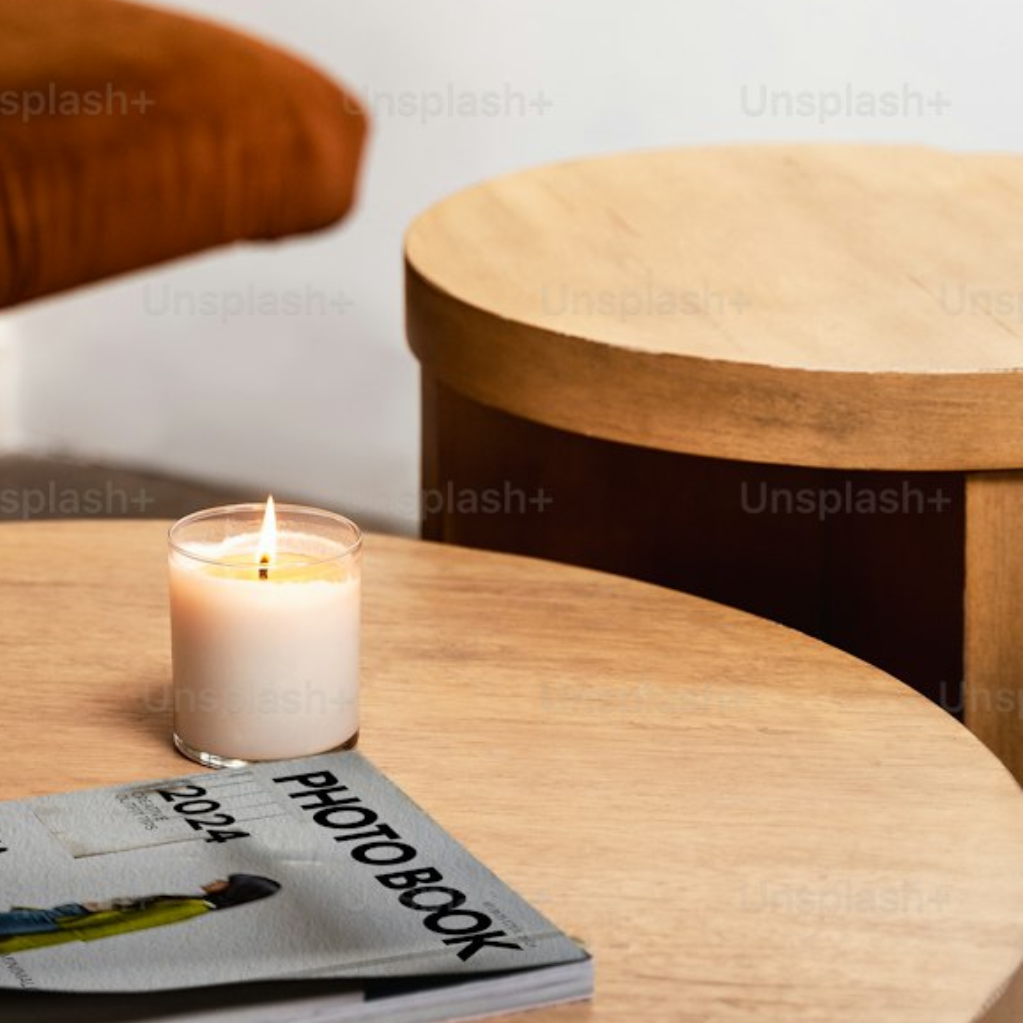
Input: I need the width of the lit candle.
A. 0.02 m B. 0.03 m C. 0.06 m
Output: C. 0.06 m
